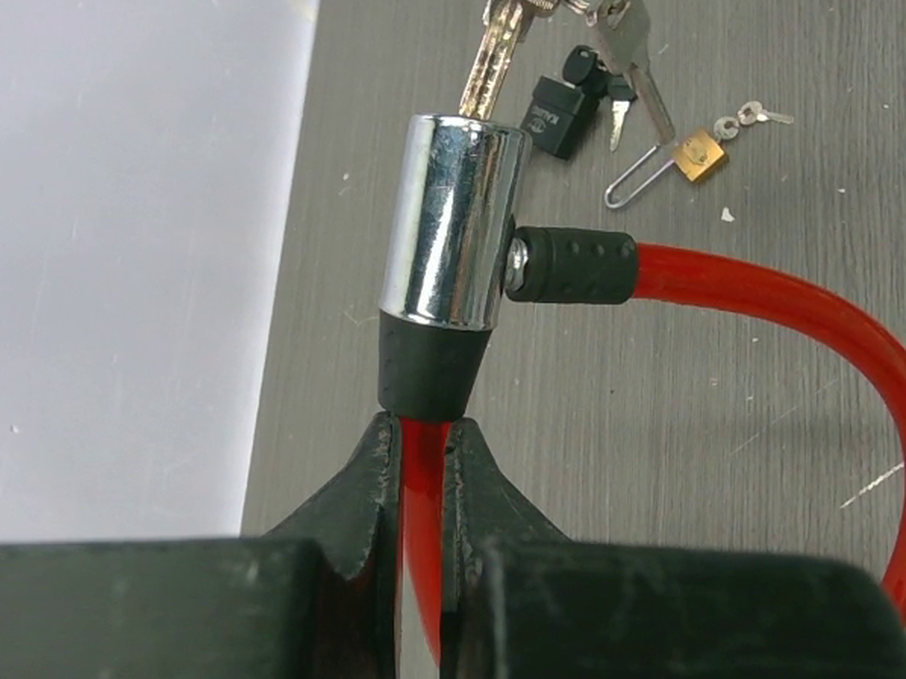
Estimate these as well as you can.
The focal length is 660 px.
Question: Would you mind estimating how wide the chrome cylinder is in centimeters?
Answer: Approximately 2.2 cm

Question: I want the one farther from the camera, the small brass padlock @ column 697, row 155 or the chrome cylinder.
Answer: The small brass padlock

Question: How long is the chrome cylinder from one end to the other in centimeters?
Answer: Approximately 3.8 cm

